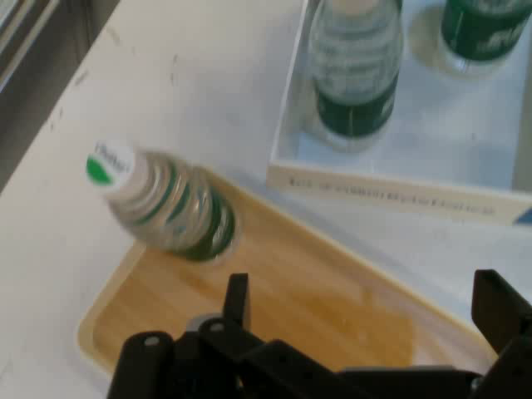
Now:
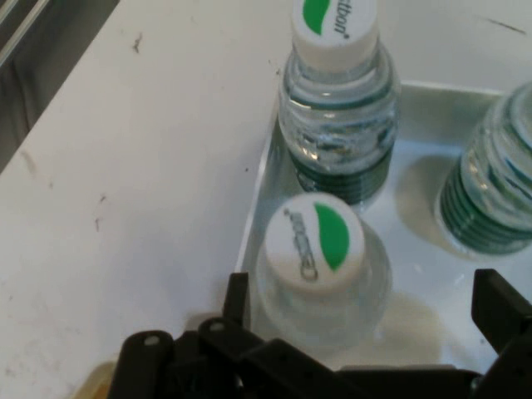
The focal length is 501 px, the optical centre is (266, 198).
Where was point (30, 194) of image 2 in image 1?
[117, 59]
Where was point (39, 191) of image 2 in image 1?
[124, 56]
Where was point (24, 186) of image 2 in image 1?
[112, 54]
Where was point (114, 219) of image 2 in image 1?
[185, 73]
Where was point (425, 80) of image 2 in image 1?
out of view
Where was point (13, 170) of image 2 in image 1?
[102, 43]
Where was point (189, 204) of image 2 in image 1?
[243, 57]
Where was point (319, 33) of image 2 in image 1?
out of view
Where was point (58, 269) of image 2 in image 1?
[144, 112]
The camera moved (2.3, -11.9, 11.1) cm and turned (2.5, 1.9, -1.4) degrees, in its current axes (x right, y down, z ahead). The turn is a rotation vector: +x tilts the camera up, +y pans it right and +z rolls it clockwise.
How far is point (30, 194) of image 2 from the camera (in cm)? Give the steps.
Same point in image 1: (117, 59)
Lens distortion: small
Corrected for the turn = (117, 59) rotated by (-2.5, -1.9, 1.4) degrees = (104, 77)
Parallax in y = 77 - 194 = -117 px
Pixels from centre = 77 - 198 = -121 px
Depth = (focal length * move down - pixels from centre * move ahead) / parallax = (501 * (-11.9) - (-121) * 11.1) / (-117) = (-5961.9 - (-1343.1)) / (-117) = -4618.8 / (-117) = 39.5 cm
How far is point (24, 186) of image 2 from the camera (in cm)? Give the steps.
Same point in image 1: (112, 54)
Lens distortion: small
Corrected for the turn = (112, 54) rotated by (-2.5, -1.9, 1.4) degrees = (99, 72)
Parallax in y = 72 - 186 = -114 px
Pixels from centre = 72 - 198 = -126 px
Depth = (focal length * move down - pixels from centre * move ahead) / parallax = (501 * (-11.9) - (-126) * 11.1) / (-114) = (-5961.9 - (-1398.6)) / (-114) = -4563.3 / (-114) = 40.0 cm
